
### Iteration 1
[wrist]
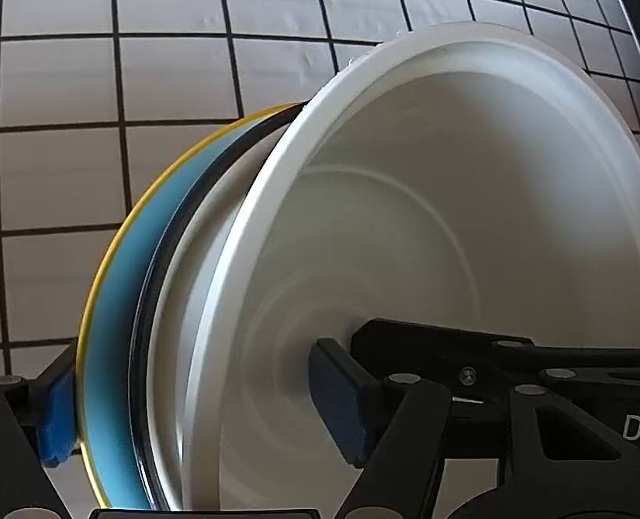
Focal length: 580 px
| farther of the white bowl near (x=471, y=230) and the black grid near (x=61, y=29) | the black grid |
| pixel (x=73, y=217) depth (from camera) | 7.6 inches |
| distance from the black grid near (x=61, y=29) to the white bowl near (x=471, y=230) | 6.7 inches |

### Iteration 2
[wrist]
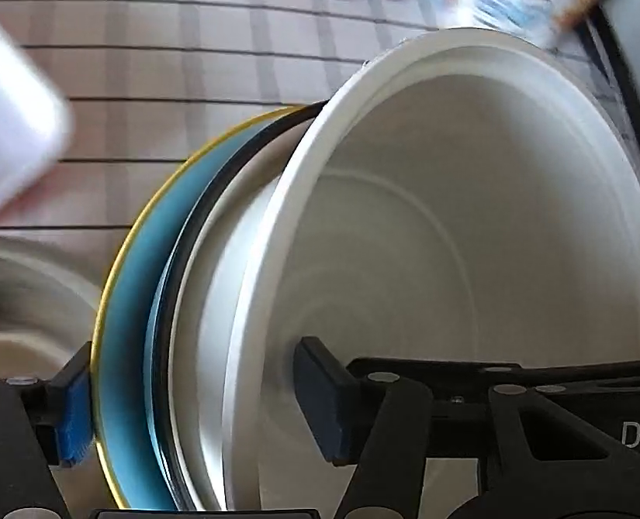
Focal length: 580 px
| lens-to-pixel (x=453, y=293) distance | 6.8 inches |
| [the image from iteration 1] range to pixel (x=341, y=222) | 6.2 inches |
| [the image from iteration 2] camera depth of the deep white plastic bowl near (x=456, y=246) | 6.6 inches |
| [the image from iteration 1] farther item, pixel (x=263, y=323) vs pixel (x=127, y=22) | pixel (x=127, y=22) |
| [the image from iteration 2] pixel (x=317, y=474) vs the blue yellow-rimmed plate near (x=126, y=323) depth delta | 1.8 inches |
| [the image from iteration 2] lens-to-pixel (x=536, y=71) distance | 4.9 inches |
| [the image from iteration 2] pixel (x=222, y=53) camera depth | 13.8 inches |
